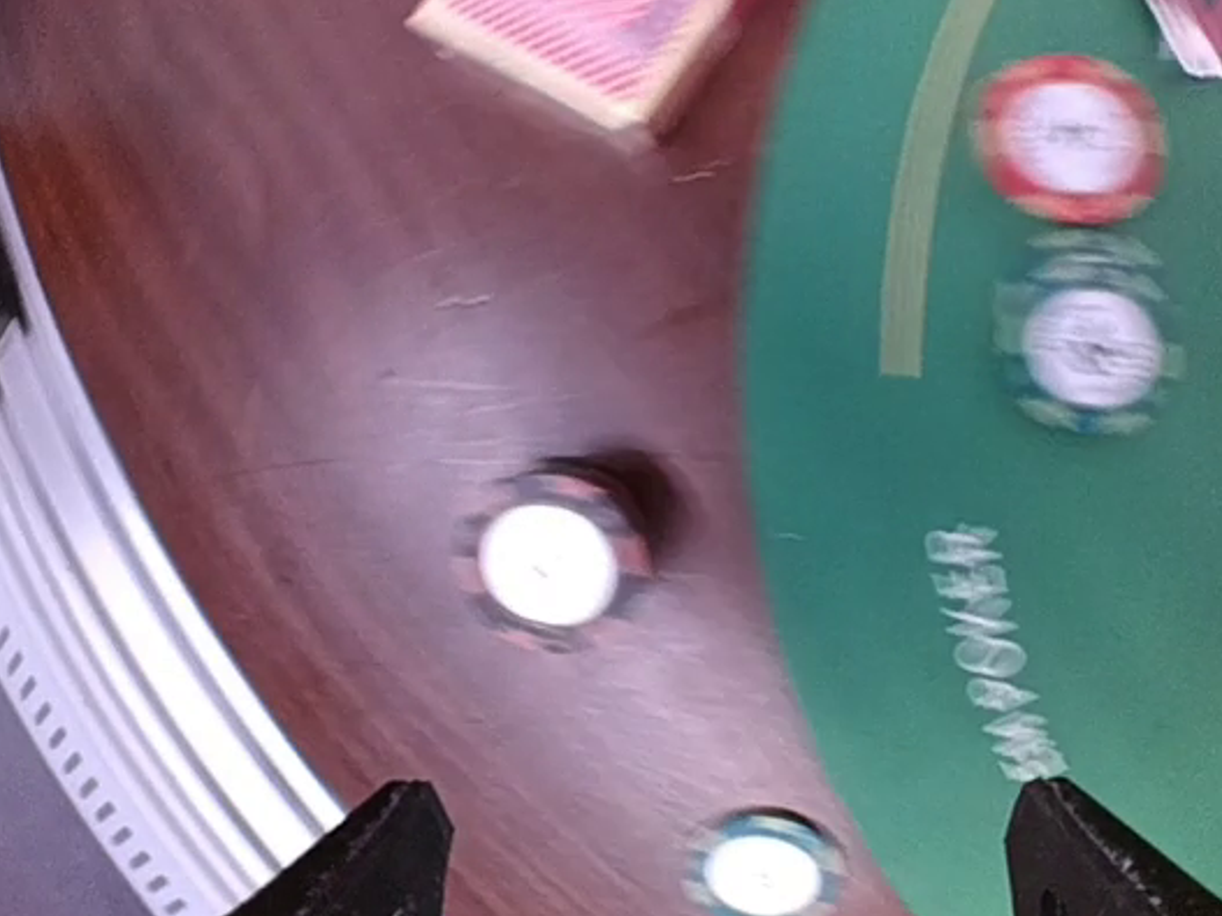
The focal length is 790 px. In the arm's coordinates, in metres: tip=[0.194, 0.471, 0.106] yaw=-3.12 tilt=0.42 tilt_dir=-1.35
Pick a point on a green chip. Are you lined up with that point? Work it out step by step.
Green chip: pixel (764, 875)
Going straight down, the gripper lands at: (762, 643)
Gap right in the picture ≈ 0.001 m
Gap up in the picture ≈ -0.067 m
Picture right, in the arm's axes = (cos(yaw), sin(yaw)) = (cos(-3.12), sin(-3.12)) = (-1.000, -0.022)
Picture up, in the arm's axes = (-sin(yaw), cos(yaw)) = (0.022, -1.000)
Move = gap right × picture right + gap up × picture up = 0.001 × (-1.000, -0.022) + (-0.067) × (0.022, -1.000) = (-0.002, 0.067) m
Goal = tip + move = (0.194, 0.471) + (-0.002, 0.067) = (0.192, 0.538) m
Distance to move = √((-0.002)² + 0.067²) = 0.067 m
Lined up (within 0.02 m)? 0.067 ≥ 0.02, so no
